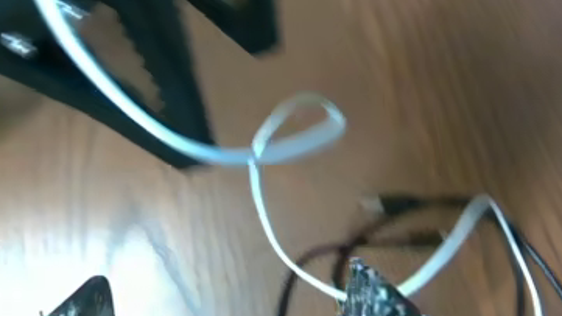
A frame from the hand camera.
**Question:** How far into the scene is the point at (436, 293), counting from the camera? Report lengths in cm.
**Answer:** 35.7

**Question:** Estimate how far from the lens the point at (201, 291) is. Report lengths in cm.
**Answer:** 36.6

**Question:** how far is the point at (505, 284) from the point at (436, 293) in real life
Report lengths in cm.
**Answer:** 4.4

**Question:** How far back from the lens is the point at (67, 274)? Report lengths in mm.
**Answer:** 376

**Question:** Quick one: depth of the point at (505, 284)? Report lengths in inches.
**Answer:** 14.1

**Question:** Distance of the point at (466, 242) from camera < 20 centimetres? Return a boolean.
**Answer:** False

